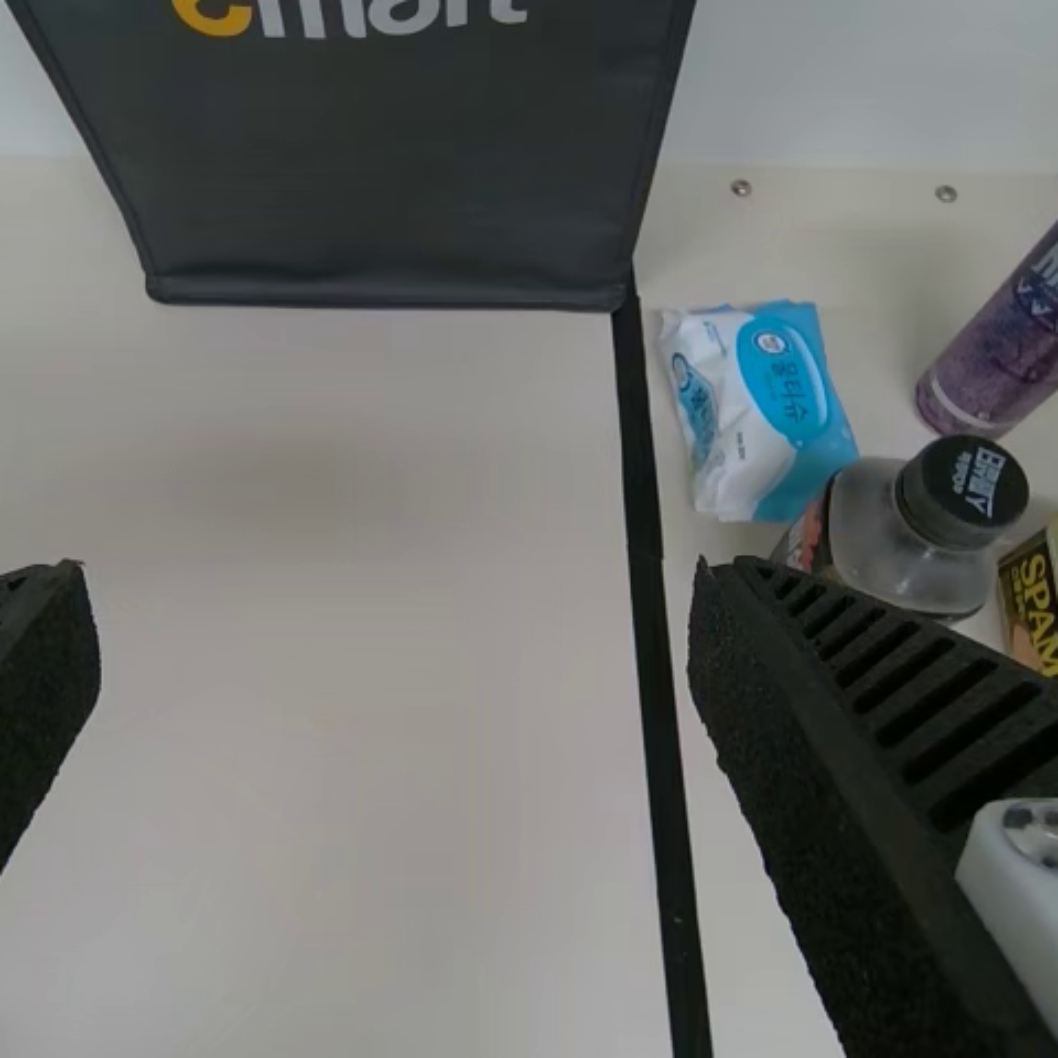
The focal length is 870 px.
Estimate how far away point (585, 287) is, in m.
0.53
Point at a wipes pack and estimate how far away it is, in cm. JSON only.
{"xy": [765, 424], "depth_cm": 44.9}
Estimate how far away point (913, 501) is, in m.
0.32
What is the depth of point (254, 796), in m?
0.41
